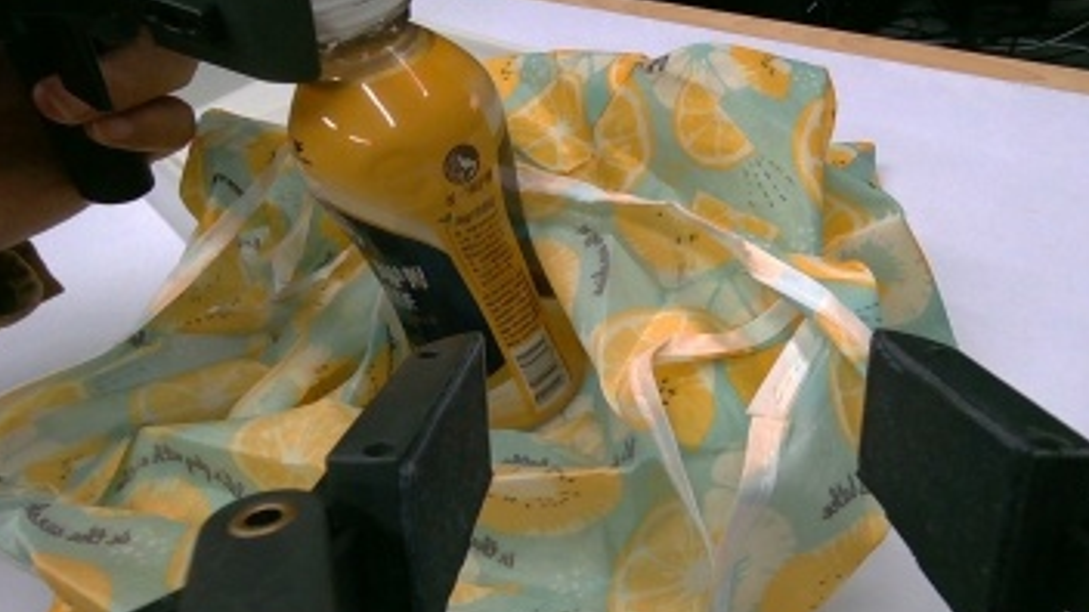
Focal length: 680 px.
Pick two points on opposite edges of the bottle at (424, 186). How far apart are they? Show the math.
Actual span ≈ 5.1 cm
Endpoints: (339, 215), (512, 158)
Span in pixels = √((512 - 339)² + (215 - 158)²) = 182 px
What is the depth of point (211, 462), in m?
0.190
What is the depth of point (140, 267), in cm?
39.4
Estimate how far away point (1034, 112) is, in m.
0.346
